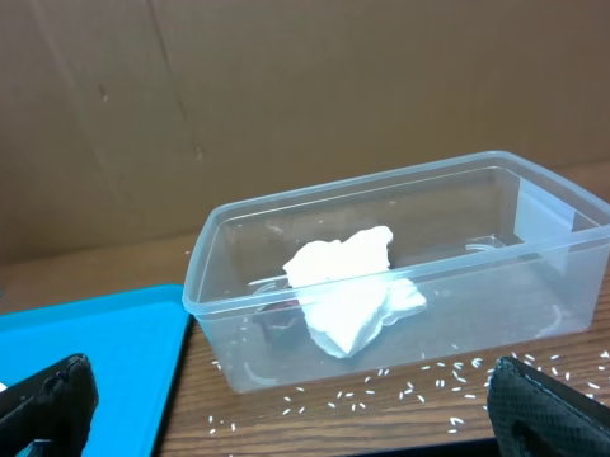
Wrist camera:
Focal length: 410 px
- depth of point [339, 67]
- 547 mm
- distance from camera to point [544, 141]?
- 599 mm
- Which one's further back, point [34, 94] or point [519, 400]?
- point [34, 94]
